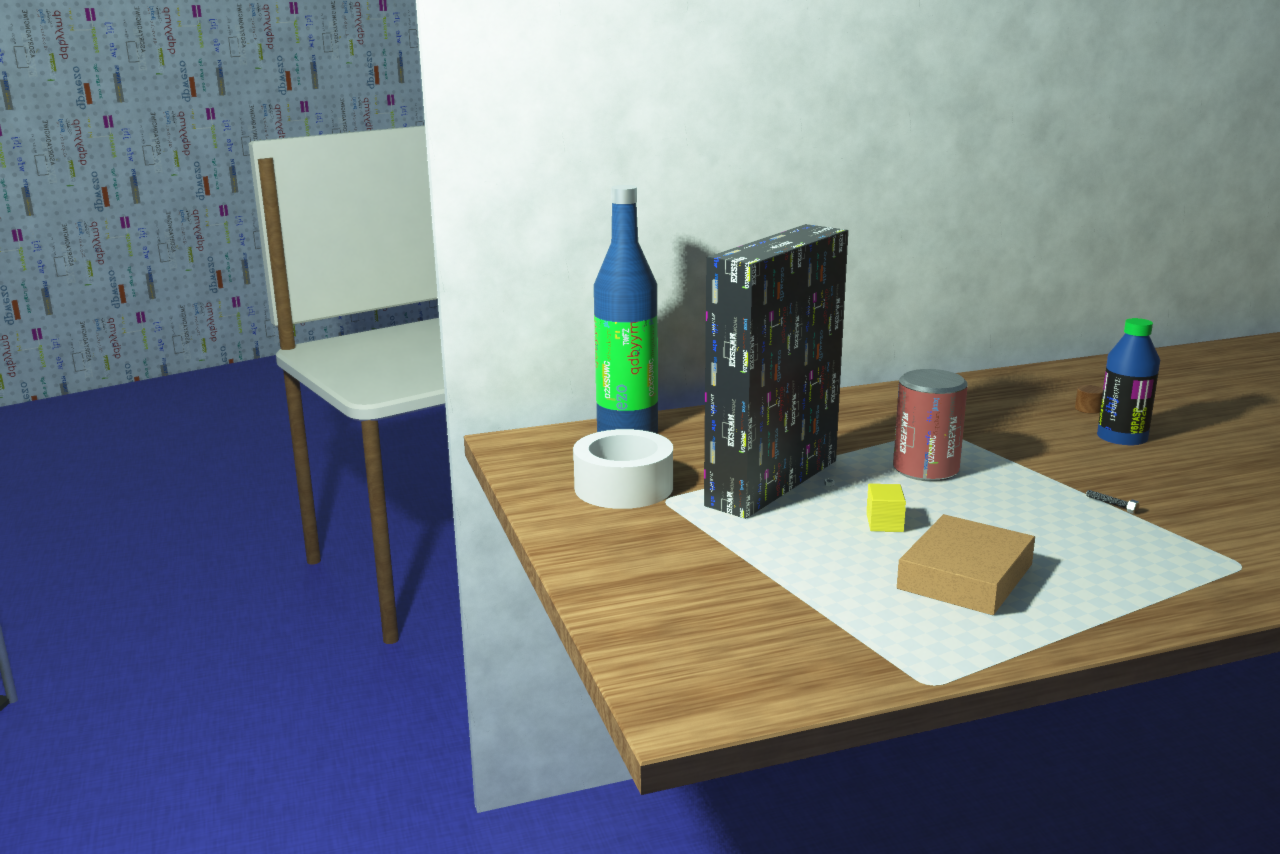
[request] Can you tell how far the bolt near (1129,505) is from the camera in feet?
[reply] approx. 4.1 feet
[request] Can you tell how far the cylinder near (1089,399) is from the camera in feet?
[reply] approx. 5.0 feet
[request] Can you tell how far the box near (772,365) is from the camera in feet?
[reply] approx. 4.0 feet
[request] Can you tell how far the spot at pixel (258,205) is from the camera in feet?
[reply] approx. 7.2 feet
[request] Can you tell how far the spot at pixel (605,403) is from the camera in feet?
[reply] approx. 4.8 feet
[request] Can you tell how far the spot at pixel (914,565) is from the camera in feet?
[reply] approx. 3.6 feet
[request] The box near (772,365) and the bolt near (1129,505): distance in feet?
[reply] approx. 1.3 feet
